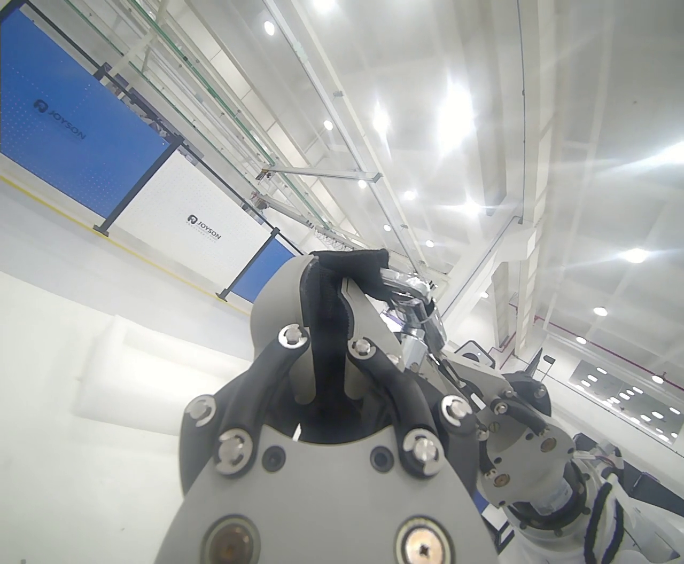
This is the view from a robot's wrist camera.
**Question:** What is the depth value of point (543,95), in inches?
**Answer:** 108.0

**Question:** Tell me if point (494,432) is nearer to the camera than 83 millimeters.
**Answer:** No

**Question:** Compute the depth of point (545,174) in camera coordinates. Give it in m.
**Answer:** 3.623

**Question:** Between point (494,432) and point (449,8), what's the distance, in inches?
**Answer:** 166.4

